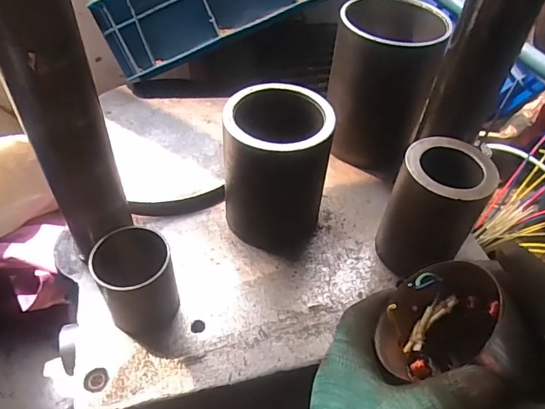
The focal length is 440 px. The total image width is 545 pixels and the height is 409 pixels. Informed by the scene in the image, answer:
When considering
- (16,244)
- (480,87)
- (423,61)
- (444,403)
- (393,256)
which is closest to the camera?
(444,403)

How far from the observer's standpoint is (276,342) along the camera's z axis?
437 millimetres

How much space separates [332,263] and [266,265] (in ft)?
0.248

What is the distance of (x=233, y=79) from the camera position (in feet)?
2.373

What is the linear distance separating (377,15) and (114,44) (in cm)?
37.5

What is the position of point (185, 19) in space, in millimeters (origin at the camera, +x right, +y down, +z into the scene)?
(-125, -264, 630)

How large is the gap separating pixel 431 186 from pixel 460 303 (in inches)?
4.66

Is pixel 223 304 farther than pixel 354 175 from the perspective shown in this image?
No

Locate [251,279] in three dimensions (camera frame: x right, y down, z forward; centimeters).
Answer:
(-2.3, 8.3, 48.5)

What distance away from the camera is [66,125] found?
0.367 metres

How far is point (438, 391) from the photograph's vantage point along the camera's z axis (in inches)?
9.59

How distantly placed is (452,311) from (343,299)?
0.509 feet

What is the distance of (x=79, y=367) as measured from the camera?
1.353ft

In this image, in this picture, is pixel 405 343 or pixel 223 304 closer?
pixel 405 343

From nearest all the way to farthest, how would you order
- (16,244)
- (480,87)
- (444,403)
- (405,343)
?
(444,403) < (405,343) < (480,87) < (16,244)

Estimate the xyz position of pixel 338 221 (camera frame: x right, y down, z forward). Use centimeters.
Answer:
(8.2, 2.1, 54.9)

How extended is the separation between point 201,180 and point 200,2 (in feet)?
0.867

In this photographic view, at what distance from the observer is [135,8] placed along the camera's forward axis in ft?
2.019

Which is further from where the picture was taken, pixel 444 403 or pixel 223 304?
pixel 223 304

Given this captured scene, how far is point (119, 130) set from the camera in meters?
0.611

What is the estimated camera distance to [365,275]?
1.628 ft

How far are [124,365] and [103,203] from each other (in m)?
0.159

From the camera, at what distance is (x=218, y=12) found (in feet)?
2.069
